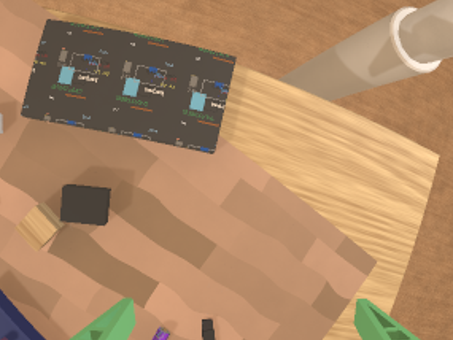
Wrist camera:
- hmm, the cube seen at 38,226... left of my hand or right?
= left
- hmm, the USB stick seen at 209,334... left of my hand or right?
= left
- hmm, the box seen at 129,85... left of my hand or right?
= left
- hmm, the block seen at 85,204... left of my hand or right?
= left
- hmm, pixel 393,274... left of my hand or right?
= right
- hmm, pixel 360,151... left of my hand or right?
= right
